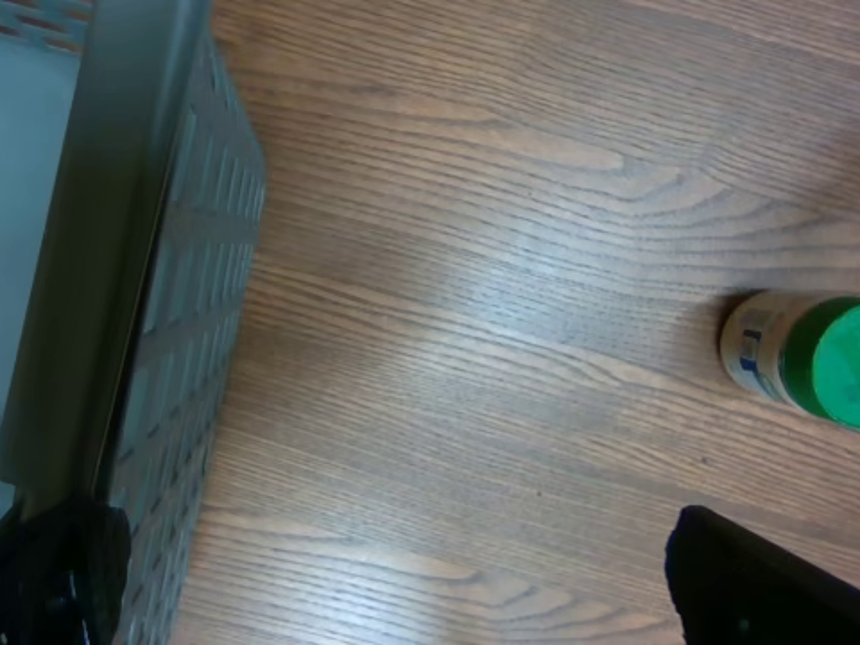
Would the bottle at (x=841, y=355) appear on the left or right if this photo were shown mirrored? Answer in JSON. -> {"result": "left"}
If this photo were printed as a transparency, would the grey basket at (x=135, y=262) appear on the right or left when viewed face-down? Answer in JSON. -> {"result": "right"}
